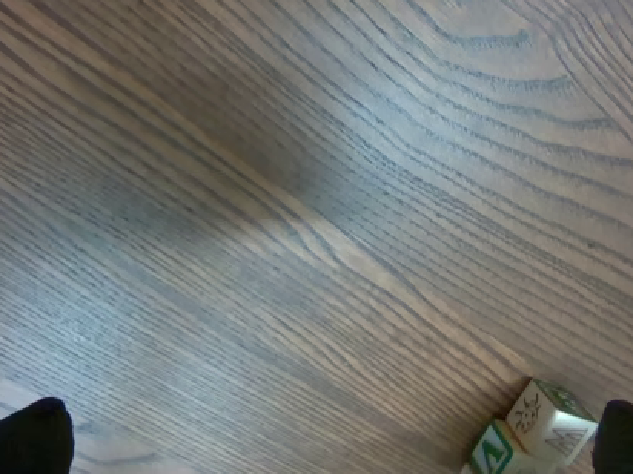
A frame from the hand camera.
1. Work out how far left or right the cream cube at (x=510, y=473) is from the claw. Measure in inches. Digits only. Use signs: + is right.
+4.0
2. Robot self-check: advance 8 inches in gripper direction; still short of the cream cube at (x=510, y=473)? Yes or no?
No.
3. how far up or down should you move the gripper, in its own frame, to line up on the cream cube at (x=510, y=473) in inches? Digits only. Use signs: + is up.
-6.2
